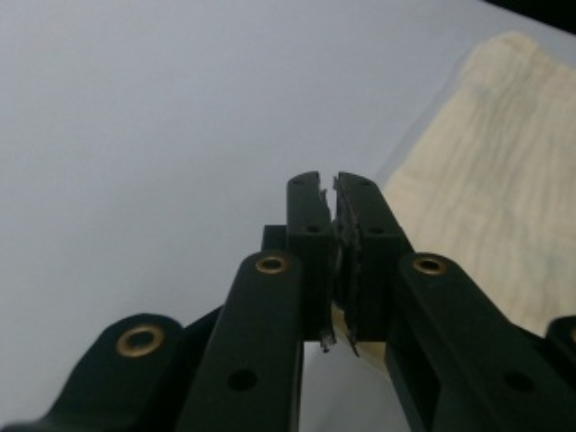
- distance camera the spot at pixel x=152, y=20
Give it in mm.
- 279 millimeters
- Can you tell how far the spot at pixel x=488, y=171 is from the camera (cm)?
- 20.5 centimeters
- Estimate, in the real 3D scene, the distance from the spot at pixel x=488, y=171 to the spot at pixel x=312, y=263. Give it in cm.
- 16.2 centimeters
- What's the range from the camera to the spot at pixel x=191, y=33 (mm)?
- 271 millimeters
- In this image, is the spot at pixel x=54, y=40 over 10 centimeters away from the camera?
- yes
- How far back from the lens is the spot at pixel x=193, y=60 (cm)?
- 25.4 centimeters
